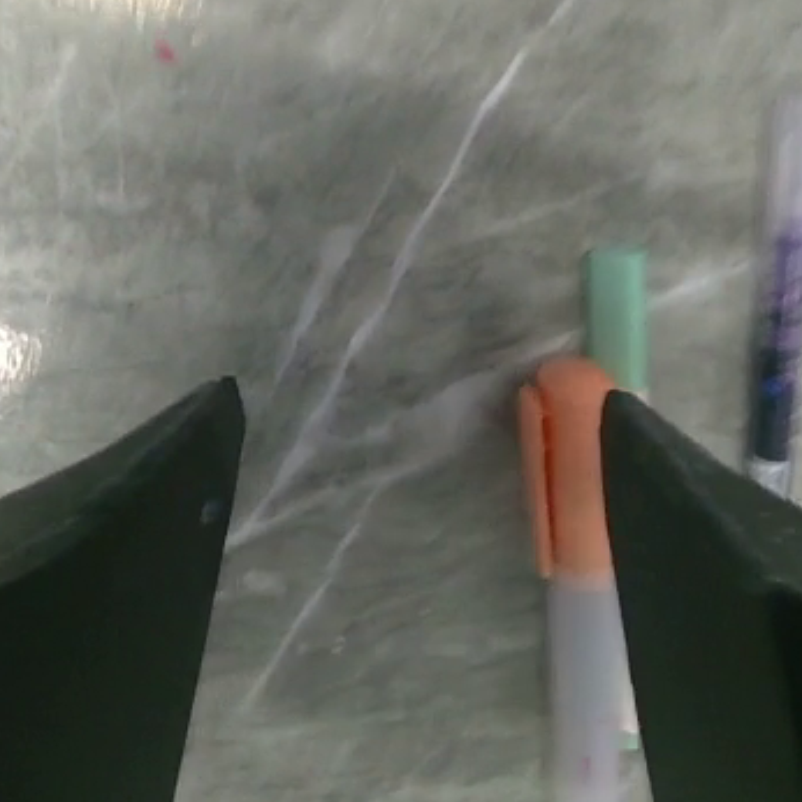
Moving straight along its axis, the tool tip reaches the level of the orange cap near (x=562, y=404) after 2 cm.
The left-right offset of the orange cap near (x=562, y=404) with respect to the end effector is 3 cm to the right.
